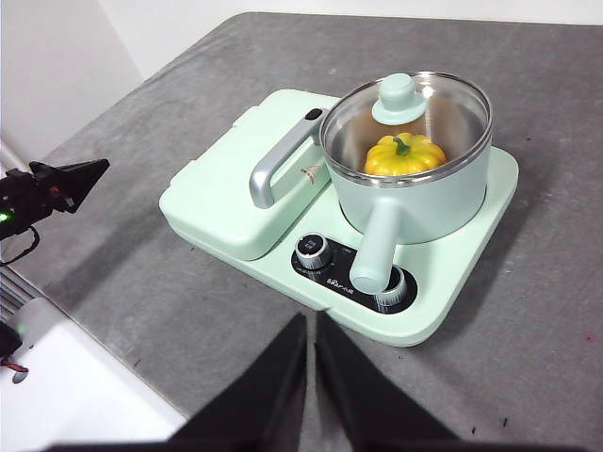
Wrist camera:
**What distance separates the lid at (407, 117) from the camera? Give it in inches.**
14.8 inches

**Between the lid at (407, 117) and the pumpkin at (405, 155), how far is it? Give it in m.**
0.052 meters

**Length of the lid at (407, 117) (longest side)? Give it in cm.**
15.2 centimeters

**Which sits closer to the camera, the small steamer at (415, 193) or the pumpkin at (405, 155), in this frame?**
the small steamer

